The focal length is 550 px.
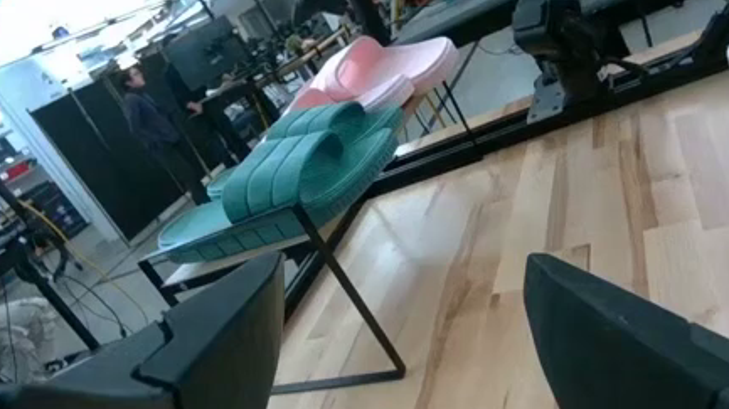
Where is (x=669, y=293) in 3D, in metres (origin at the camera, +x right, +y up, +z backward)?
(0.219, -0.064, -0.396)

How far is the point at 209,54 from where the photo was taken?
4.08 m

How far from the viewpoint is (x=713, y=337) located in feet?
0.24

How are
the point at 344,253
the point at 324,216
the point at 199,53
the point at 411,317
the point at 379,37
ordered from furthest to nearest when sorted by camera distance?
the point at 199,53, the point at 379,37, the point at 344,253, the point at 411,317, the point at 324,216

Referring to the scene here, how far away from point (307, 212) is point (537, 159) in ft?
1.25

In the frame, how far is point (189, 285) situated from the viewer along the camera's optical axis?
51.9 cm

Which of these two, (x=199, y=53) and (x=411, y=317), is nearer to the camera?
(x=411, y=317)

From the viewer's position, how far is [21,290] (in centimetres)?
321.5

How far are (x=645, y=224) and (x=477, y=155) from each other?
0.34 metres

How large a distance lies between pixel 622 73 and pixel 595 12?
0.854 ft

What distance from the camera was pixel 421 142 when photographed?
905 mm

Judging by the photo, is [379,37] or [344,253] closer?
[344,253]

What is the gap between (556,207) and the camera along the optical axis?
0.57m

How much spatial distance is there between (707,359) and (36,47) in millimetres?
5227

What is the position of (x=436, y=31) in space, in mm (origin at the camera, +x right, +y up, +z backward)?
(145, 348, -1082)

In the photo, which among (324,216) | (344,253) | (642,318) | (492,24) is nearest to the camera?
(642,318)

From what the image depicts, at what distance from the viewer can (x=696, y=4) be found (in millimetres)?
865

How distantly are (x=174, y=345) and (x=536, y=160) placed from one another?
0.67 meters

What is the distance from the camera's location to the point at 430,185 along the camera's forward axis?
80.0 cm

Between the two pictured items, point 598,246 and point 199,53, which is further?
point 199,53

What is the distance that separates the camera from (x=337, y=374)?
20.55 inches

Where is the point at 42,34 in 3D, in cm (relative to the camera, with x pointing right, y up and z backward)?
(-263.4, 139.2, -433.6)

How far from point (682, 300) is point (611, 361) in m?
0.36
